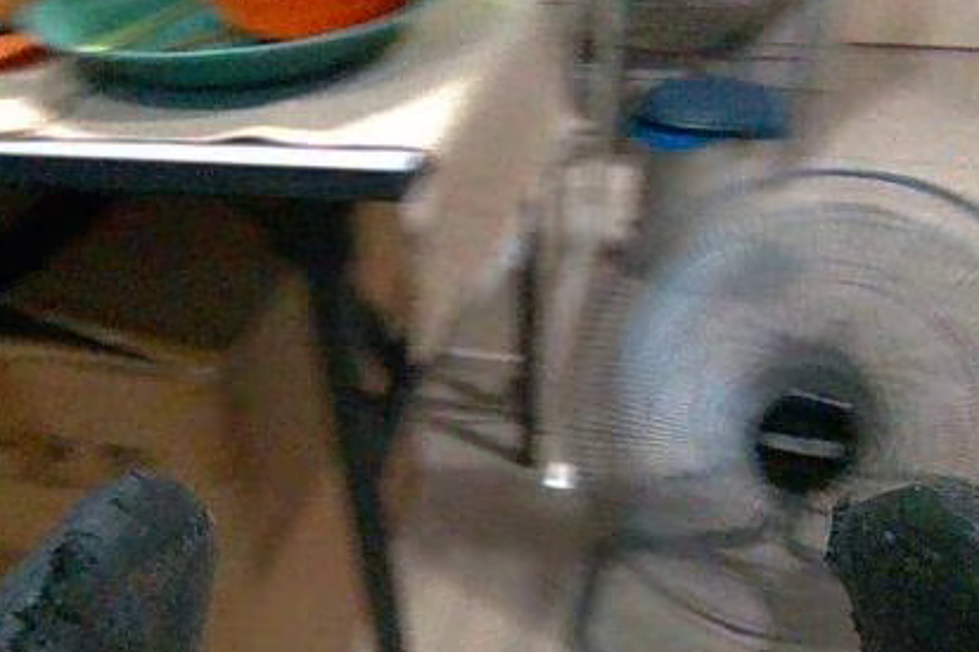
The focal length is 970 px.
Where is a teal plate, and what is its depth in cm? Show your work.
Position in the image: (136, 22)
Edges: (34, 3), (371, 58)
Size in pixels = √((371 - 34)² + (58 - 3)²) = 341 px
Physical size ≈ 19.5 cm
Depth = focal length · physical size / size in pixels = 970 · 19.5 / 341 = 55.5 cm
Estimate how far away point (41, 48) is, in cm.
56.0
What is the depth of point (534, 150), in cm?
64.5
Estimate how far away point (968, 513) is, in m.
0.08
